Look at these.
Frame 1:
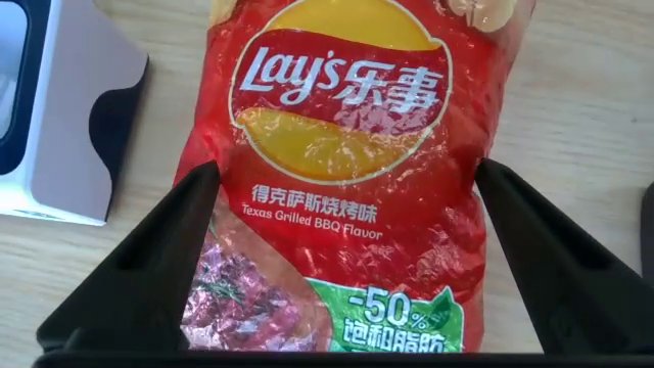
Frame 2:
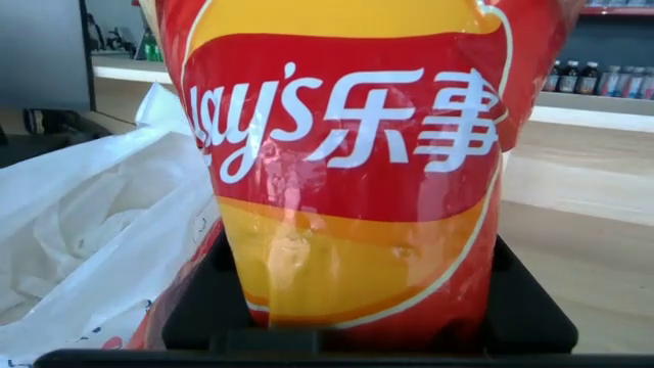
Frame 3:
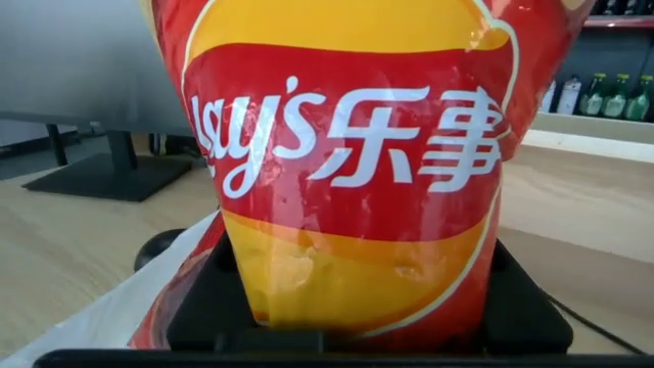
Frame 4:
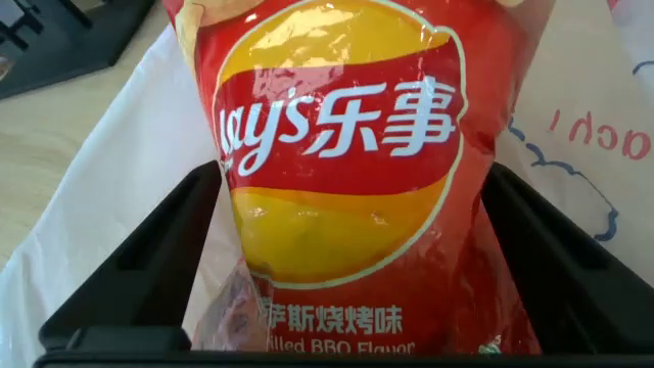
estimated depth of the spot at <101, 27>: 411 millimetres.
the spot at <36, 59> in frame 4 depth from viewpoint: 418 millimetres.
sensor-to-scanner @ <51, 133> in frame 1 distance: 142 millimetres.
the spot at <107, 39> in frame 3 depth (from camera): 475 millimetres.
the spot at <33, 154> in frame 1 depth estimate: 136 millimetres.
